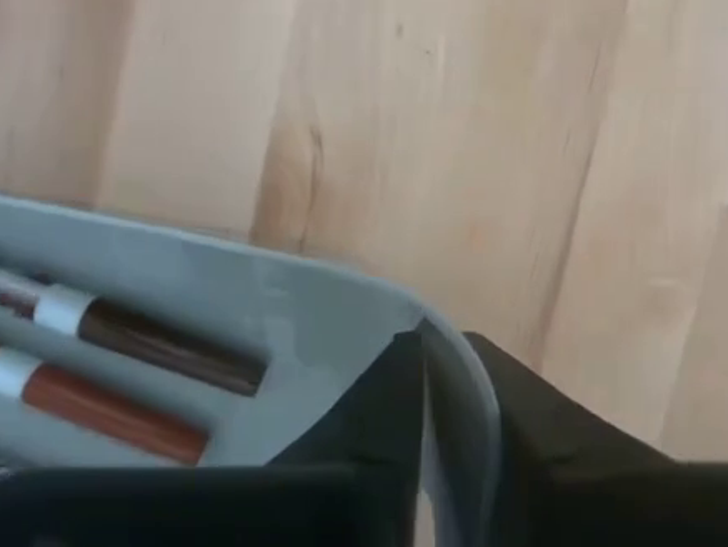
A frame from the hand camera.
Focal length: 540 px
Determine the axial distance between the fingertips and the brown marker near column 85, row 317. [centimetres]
3.1 cm
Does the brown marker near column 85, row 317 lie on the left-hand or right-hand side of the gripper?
left
